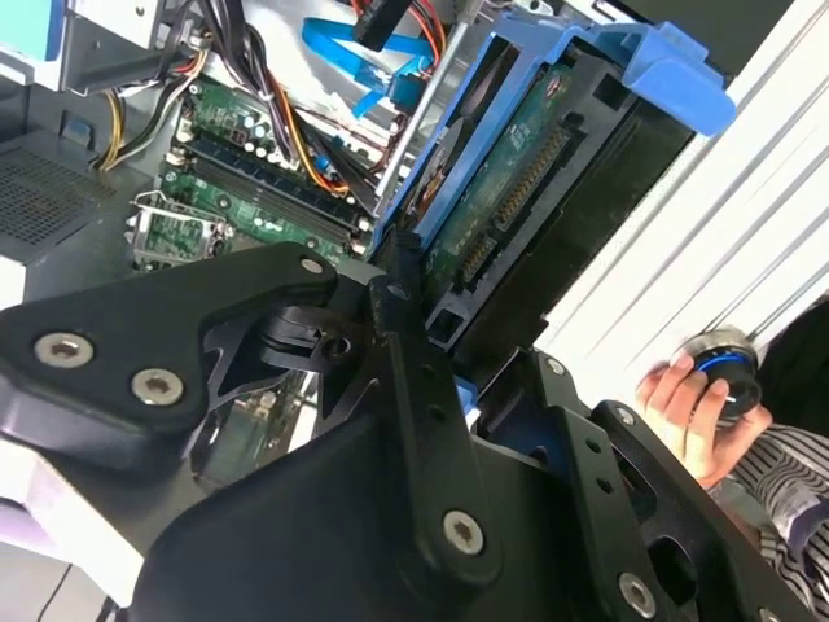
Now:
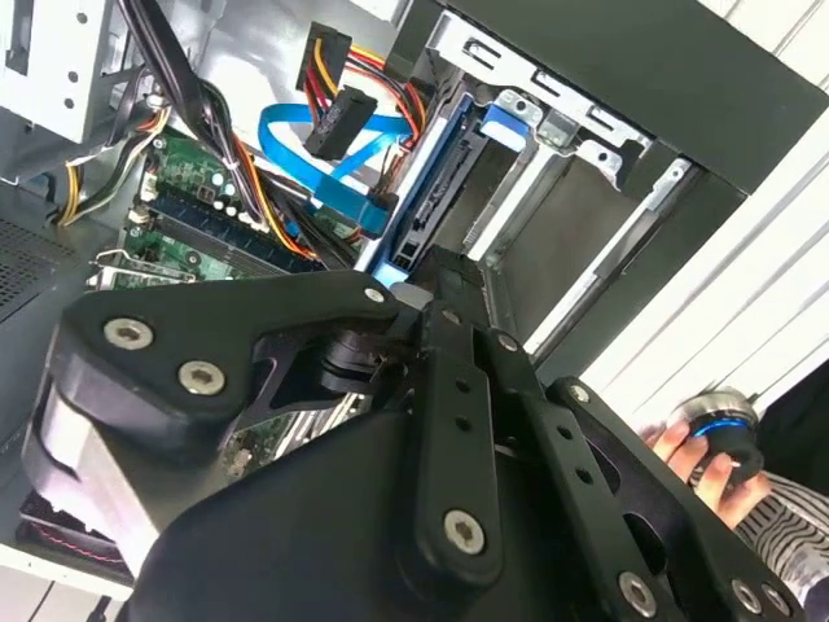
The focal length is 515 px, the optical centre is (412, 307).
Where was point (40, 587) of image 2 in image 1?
[58, 569]
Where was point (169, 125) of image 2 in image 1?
[204, 72]
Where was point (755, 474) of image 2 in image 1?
[754, 406]
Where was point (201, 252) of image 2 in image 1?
[232, 195]
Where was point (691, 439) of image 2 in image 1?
[693, 375]
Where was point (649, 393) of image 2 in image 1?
[653, 333]
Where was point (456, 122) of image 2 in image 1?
[477, 28]
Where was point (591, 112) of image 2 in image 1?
[595, 4]
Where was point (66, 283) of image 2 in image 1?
[110, 219]
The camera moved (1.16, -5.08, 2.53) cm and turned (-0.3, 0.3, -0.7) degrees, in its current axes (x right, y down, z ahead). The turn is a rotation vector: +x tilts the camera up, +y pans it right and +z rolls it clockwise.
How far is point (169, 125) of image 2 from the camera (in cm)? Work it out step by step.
Same point in image 1: (204, 72)
Lens distortion: small
Corrected for the turn = (204, 72) rotated by (0.3, -0.3, 0.7) degrees = (203, 66)
Shift in y = 66 - 125 = -59 px
Pixels from centre = 66 - 307 = -241 px
Depth = (focal length * move down - pixels from centre * move ahead) / shift = (515 * (-5.08) - (-241) * 2.53) / (-59) = (-2616.2 - (-609.73)) / (-59) = -2006.47 / (-59) = 34.0 cm
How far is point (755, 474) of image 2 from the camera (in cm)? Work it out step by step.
Same point in image 1: (754, 406)
Lens distortion: small
Corrected for the turn = (754, 406) rotated by (0.3, -0.3, 0.7) degrees = (749, 407)
Shift in y = 407 - 474 = -67 px
Pixels from centre = 407 - 307 = 100 px
Depth = (focal length * move down - pixels from centre * move ahead) / shift = (515 * (-5.08) - 100 * 2.53) / (-67) = (-2616.2 - 253) / (-67) = -2869.2 / (-67) = 42.8 cm
